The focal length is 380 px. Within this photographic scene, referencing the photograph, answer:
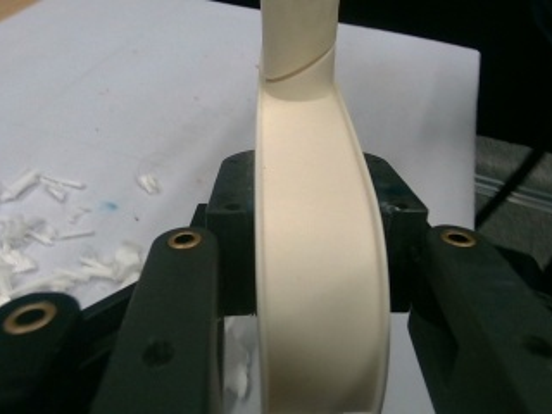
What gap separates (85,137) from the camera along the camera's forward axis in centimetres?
28.7

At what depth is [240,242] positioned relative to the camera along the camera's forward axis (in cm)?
8.3

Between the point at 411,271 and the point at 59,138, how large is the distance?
0.948 feet

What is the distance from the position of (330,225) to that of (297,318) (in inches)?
0.78

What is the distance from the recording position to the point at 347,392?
72 millimetres

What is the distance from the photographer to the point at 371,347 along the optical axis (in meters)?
0.071

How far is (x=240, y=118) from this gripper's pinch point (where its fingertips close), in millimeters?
217

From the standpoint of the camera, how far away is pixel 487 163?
122.2cm

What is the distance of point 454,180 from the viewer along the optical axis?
27.1 centimetres

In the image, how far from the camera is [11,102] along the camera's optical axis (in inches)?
12.34

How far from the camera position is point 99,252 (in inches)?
8.68

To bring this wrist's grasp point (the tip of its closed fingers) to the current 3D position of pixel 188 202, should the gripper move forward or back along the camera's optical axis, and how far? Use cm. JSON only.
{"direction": "forward", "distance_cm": 14.0}

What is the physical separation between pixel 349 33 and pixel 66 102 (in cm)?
30.0

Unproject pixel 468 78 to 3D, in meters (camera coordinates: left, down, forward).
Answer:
(-0.191, -0.127, 0.367)

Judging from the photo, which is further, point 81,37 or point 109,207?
point 81,37

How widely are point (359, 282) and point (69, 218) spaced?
219 millimetres

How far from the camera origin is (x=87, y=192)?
25.1 cm

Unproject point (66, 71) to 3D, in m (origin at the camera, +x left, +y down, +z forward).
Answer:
(0.194, -0.126, 0.348)

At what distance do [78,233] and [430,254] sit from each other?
21.6cm

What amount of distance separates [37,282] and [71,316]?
0.176 metres

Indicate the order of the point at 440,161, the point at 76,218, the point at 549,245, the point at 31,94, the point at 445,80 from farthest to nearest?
the point at 549,245, the point at 445,80, the point at 31,94, the point at 440,161, the point at 76,218

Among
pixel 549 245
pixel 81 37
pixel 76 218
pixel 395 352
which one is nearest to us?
pixel 395 352

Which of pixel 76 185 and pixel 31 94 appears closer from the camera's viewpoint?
pixel 76 185

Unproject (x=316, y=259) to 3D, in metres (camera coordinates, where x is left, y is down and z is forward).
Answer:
(-0.008, 0.010, 0.073)

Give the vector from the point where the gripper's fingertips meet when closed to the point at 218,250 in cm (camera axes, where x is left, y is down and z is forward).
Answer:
(1.8, 1.3, -3.3)

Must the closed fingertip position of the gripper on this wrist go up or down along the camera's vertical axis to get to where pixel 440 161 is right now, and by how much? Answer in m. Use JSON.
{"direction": "up", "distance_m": 0.030}

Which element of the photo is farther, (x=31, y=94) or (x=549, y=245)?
(x=549, y=245)
